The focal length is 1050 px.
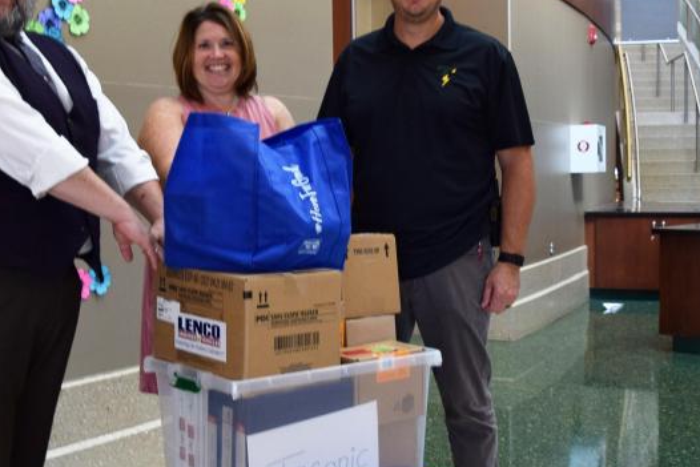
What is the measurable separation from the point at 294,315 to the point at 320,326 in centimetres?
7

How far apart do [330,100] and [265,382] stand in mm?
1094

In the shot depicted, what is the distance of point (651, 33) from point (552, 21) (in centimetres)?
336

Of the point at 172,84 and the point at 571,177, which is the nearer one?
the point at 172,84

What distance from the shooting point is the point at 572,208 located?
29.8 feet

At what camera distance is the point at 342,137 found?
7.27ft

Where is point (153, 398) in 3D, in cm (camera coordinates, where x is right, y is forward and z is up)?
(-70, 372, -59)

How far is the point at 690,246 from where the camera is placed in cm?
652

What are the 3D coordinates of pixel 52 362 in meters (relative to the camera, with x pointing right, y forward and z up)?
(-0.65, 2.26, -0.28)

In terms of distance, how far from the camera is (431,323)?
2.76 m

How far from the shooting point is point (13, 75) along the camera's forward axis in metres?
2.06

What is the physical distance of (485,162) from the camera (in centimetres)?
281

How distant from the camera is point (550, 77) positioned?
8268 mm

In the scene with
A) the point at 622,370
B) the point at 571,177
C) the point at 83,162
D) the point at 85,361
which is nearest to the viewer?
the point at 83,162

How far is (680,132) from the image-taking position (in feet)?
41.7

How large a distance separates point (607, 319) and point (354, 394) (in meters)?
6.21

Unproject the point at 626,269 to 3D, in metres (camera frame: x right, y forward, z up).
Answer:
(2.54, 9.71, -0.33)

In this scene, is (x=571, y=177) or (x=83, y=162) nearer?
(x=83, y=162)

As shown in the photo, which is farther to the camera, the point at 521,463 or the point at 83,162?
the point at 521,463

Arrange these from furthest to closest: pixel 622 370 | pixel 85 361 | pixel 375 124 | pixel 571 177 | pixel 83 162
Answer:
pixel 571 177, pixel 622 370, pixel 85 361, pixel 375 124, pixel 83 162

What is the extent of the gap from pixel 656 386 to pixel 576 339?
5.28ft

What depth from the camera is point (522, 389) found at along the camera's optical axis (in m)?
5.49

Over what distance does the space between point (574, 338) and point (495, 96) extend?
469cm
